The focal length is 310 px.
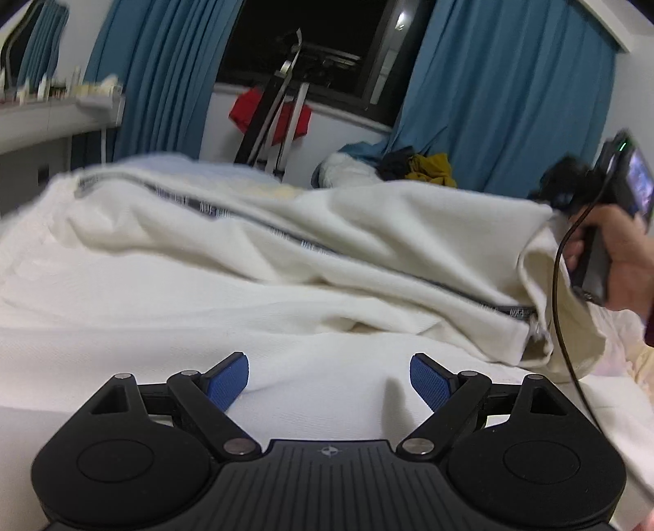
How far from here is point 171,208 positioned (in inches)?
8.85

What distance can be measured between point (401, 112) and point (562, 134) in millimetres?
1146

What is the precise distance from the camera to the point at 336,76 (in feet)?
4.624

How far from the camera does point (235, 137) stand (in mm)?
1432

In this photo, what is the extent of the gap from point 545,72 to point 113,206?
6.897 feet

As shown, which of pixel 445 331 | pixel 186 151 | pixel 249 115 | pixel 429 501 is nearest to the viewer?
pixel 429 501

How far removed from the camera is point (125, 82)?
112.5cm

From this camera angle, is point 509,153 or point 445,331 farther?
point 509,153

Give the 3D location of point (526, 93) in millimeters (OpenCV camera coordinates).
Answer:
(1121, -1073, 1213)

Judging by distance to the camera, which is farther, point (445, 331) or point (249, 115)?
point (249, 115)

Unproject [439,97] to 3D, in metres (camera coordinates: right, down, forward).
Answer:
(0.547, -0.926, 1.259)

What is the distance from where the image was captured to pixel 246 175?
0.499 m

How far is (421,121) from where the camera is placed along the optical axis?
1.307m

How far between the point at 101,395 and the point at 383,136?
1.623m

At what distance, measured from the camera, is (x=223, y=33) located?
42.44 inches

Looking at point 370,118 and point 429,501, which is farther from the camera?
point 370,118

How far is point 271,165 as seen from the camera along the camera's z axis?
1.345 m

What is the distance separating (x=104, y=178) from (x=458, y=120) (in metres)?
1.636

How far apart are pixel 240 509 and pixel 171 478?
1.6cm

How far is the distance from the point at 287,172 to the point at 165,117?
0.747 m

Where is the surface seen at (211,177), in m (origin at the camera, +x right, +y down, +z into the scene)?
(-0.186, -0.161, 0.429)

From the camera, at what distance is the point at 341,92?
143.8 cm

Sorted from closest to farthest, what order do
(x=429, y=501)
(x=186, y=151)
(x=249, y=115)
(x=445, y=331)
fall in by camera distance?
(x=429, y=501), (x=445, y=331), (x=249, y=115), (x=186, y=151)
